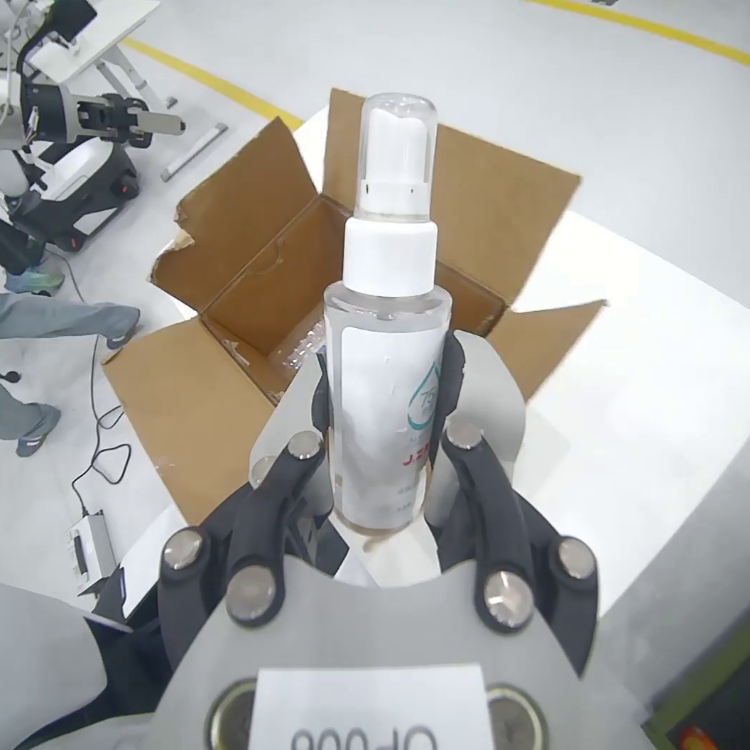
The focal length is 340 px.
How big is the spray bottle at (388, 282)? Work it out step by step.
Physical size ~ 14.0 cm
Endpoints: (388, 94), (388, 529)
Size in the image = 529 - 94 = 435 px
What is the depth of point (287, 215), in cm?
43.7
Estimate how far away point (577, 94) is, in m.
1.417
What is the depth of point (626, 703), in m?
0.732
